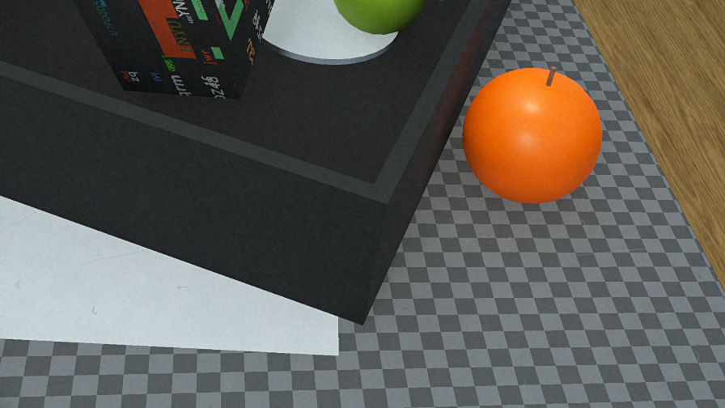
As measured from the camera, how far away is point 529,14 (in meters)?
0.614

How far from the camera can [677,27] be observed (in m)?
2.323

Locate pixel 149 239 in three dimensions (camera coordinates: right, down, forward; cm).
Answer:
(-9.7, 1.6, 41.3)

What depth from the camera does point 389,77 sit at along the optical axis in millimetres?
535

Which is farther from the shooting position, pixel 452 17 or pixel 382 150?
pixel 452 17

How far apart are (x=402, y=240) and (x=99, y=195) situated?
0.473ft

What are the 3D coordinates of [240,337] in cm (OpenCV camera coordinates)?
(-5.2, 5.7, 38.8)

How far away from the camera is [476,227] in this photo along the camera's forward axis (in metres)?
0.457

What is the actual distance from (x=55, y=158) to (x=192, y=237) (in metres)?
0.070

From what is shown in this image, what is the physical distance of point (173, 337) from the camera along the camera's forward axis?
38.4cm

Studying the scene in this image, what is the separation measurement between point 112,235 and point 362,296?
12.3cm

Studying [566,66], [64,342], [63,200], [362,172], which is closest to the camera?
[64,342]

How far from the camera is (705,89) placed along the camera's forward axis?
213.2cm

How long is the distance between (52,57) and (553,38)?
31.3cm

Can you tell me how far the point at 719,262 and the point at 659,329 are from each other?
4.574 ft

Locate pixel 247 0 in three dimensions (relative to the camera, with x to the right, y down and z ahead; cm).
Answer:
(-5.9, -10.4, 46.0)

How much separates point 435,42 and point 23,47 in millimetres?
244

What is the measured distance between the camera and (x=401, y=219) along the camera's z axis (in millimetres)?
413

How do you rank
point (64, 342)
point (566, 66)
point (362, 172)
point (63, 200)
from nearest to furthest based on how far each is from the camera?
point (64, 342) < point (63, 200) < point (362, 172) < point (566, 66)

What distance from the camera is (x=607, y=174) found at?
50.0cm

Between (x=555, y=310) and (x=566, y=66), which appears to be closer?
(x=555, y=310)

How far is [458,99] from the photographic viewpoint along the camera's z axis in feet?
1.596

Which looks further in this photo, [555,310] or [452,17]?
[452,17]
